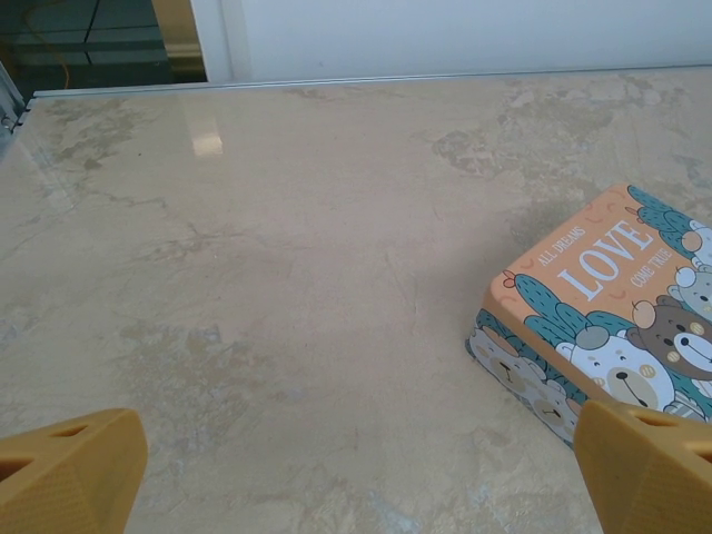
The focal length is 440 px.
**nearer the camera? point (x=530, y=19) or point (x=49, y=66)
Tell me briefly.**
Point (x=530, y=19), it seems.

**What's the extra depth of point (x=37, y=65) beyond point (x=259, y=510) in inches? A rough figure will do. Tell me briefly.**
Just about 72 in.

**At what distance from the camera does point (x=518, y=298) appear in inches? A rough figure will do. Tell me briefly.**
Approximately 10 in.

**What's the camera's distance to point (x=299, y=382) in inches? A rough figure will do. Tell me briefly.**
About 12 in.

**What's the depth of point (x=369, y=421) in this frame in inches? A rough figure will do. Tell me briefly.**
Maybe 11 in.

**Based on this photo, what's the distance between point (x=259, y=510) and point (x=49, y=66) in inches? A rough figure will do. Answer in a sentence.**
I get 102 in.

